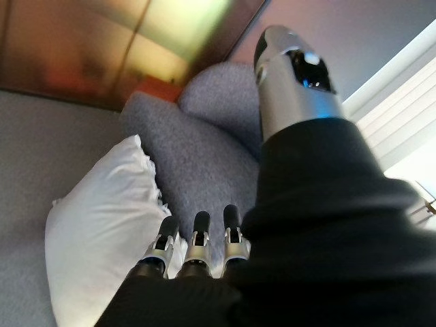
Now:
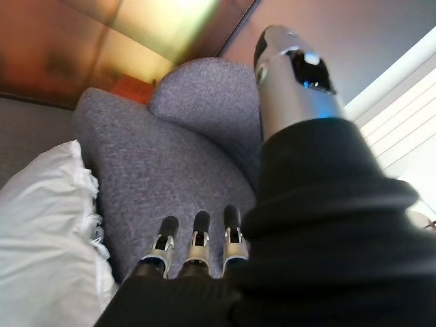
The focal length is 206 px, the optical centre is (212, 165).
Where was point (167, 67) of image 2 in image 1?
[184, 67]
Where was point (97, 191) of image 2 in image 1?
[155, 172]
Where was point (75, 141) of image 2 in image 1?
[137, 135]
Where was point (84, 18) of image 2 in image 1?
[116, 27]
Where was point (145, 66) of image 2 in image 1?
[165, 66]
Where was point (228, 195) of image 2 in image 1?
[248, 177]
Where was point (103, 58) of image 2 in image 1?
[130, 61]
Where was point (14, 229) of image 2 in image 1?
[109, 198]
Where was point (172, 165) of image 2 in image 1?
[205, 153]
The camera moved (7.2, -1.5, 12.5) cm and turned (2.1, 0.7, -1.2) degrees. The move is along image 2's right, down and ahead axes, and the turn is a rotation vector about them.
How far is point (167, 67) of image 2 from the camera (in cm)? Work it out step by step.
In image 1: (184, 67)
Lens distortion: small
Corrected for the turn = (184, 67) rotated by (-2.1, -0.7, 1.2) degrees = (184, 75)
Disparity in x = 184 - 167 = 17 px
Pixels from centre = 184 - 212 = -28 px
Depth = (focal length * move right - pixels from centre * move ahead) / disparity = (206 * 7.2 - (-28) * 12.5) / 17 = (1483.2 - (-350)) / 17 = 1833.2 / 17 = 107.8 cm
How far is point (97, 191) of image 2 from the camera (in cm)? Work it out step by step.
In image 1: (155, 172)
Lens distortion: small
Corrected for the turn = (155, 172) rotated by (-2.1, -0.7, 1.2) degrees = (152, 178)
Disparity in x = 152 - 97 = 55 px
Pixels from centre = 152 - 212 = -60 px
Depth = (focal length * move right - pixels from centre * move ahead) / disparity = (206 * 7.2 - (-60) * 12.5) / 55 = (1483.2 - (-750)) / 55 = 2233.2 / 55 = 40.6 cm
